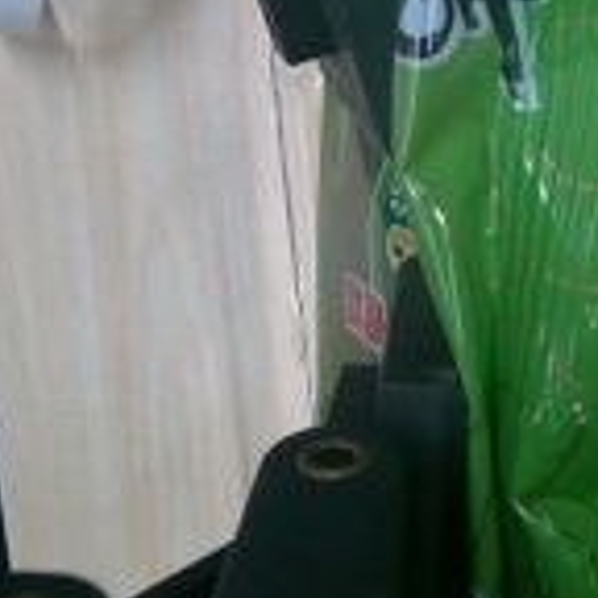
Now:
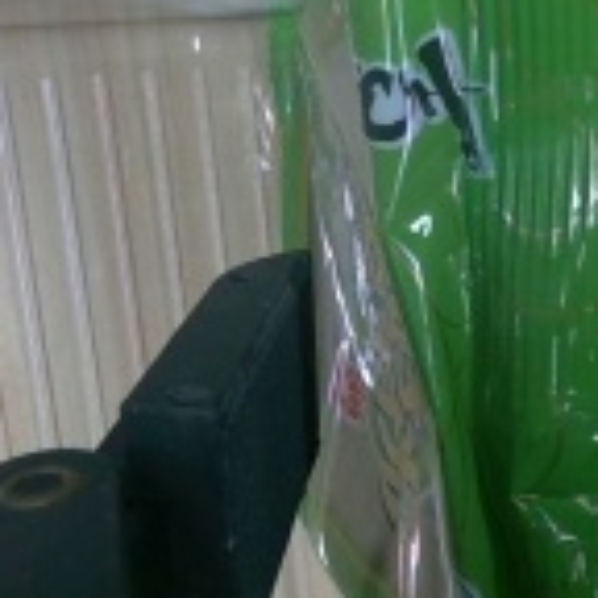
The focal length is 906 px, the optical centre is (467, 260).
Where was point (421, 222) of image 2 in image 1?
moved
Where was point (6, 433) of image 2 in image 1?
hidden
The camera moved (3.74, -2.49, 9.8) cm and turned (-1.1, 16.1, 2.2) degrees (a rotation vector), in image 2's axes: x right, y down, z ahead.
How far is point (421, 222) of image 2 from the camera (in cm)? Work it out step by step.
Same point in image 1: it moved, so can't triangulate
Depth ≈ 6.3 cm
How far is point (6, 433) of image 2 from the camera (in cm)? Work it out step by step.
Same point in image 1: hidden, so can't triangulate
Depth ≈ 19.8 cm
